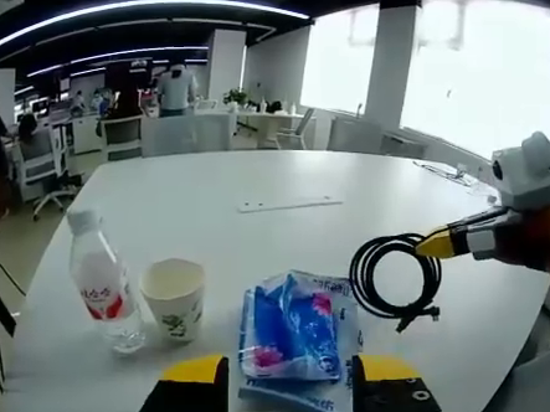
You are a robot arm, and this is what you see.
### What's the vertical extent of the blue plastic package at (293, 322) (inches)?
1.7

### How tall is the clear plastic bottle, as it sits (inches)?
6.5

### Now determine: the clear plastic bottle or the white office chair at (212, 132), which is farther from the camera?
white office chair

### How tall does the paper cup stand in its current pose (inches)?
3.2

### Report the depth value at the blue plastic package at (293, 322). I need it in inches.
11.2

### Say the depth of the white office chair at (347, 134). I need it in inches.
93.4

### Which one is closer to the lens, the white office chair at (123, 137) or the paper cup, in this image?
paper cup

